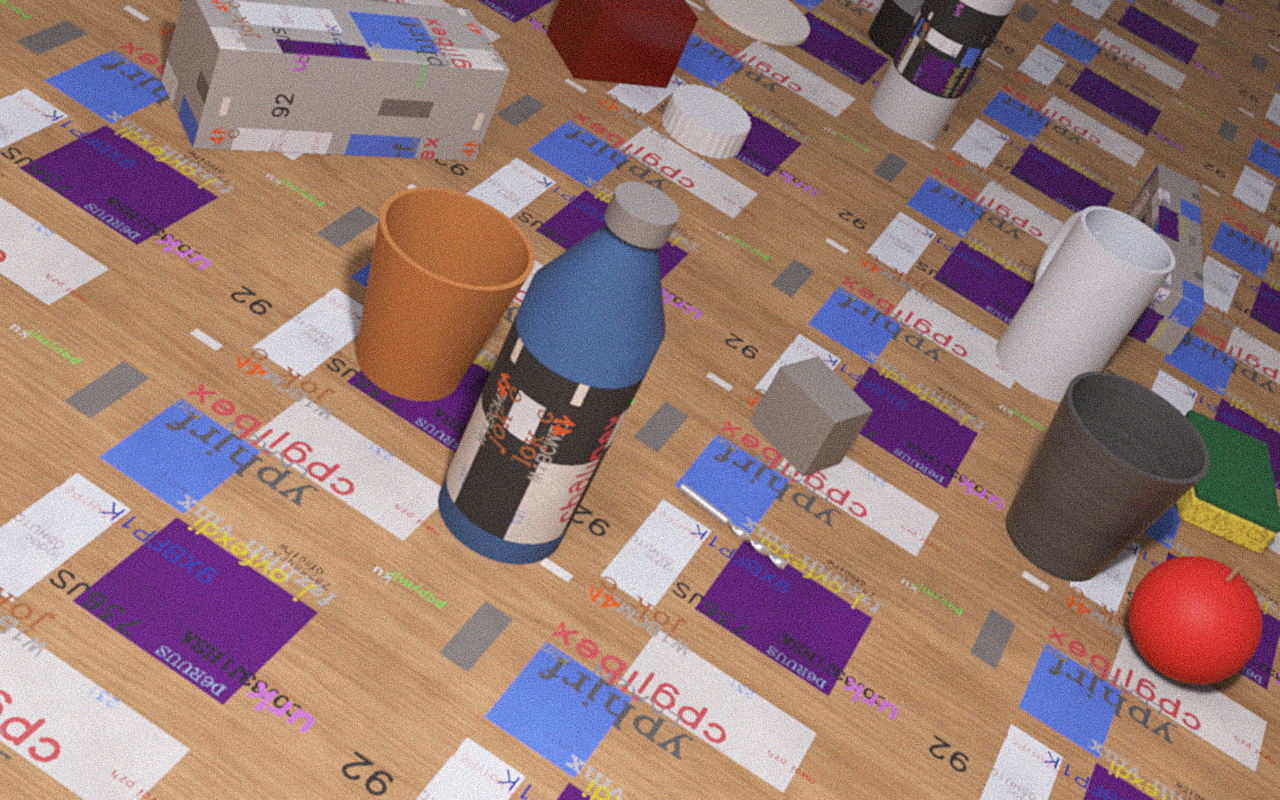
(1) Check which of the bottle @ (561, 385) and the box @ (1181, 231) is farther from the camera.
Solution: The box.
(2) Between the bottle @ (561, 385) and the cap @ (706, 121), what's the distance?
Solution: 48.2 centimetres.
(3) Which is farther away in this picture, the cap @ (706, 121) or pixel (1023, 522)?
Solution: The cap @ (706, 121).
(4) I want the depth gap: how far behind pixel (656, 363) is pixel (1264, 9)?
Solution: 91.6 centimetres.
(5) What's the z-distance of pixel (509, 512) from the camera?
Solution: 84.9 centimetres.
